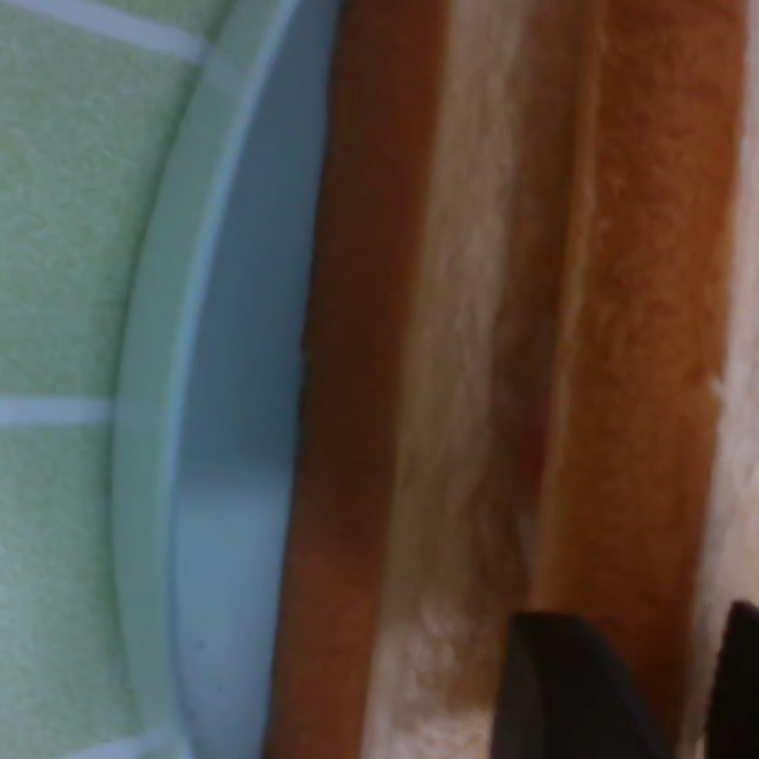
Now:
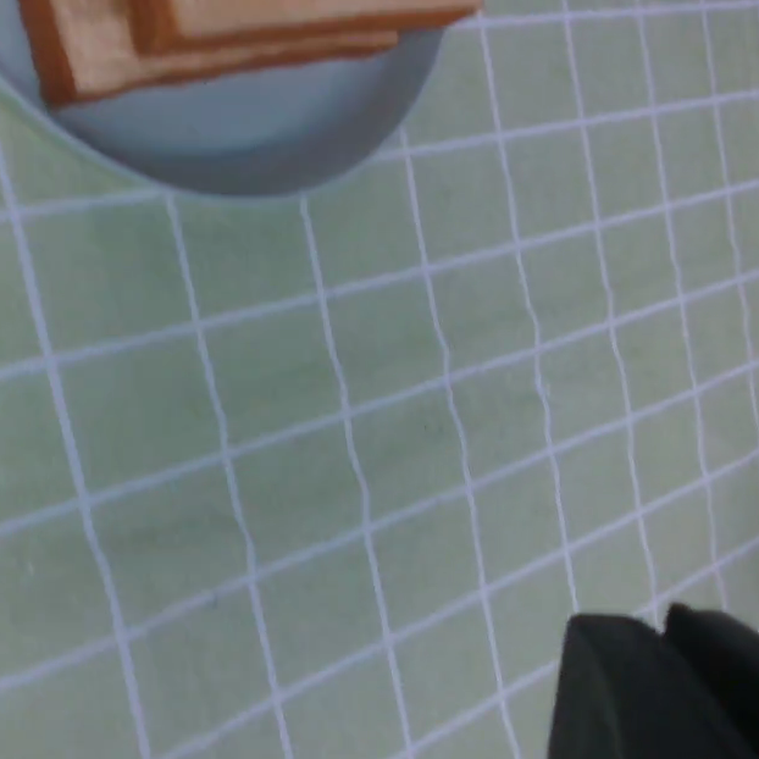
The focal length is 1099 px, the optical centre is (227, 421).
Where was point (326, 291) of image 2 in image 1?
out of view
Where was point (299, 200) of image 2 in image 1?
out of view
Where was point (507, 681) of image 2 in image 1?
out of view
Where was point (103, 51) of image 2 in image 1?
out of view
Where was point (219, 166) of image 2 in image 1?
out of view
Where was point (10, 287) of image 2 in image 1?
out of view
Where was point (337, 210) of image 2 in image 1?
out of view
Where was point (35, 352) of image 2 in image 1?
out of view
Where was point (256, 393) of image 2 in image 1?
out of view
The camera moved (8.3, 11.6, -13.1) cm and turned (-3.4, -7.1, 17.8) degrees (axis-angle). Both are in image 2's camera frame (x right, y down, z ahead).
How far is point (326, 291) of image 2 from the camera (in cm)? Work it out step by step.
In image 1: out of view, so can't triangulate
Depth by eye: about 33.7 cm
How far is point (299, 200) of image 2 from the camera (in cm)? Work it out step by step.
In image 1: out of view, so can't triangulate
Depth by eye: about 33.0 cm
